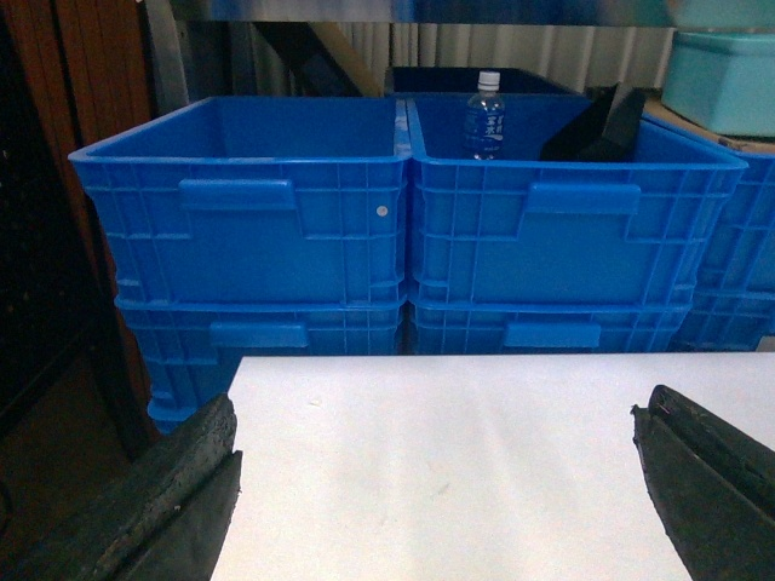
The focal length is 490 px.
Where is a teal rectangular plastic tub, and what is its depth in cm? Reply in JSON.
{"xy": [233, 199], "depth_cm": 43.8}
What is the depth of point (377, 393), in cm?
47.8
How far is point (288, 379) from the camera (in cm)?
49.5
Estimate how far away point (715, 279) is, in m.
0.550
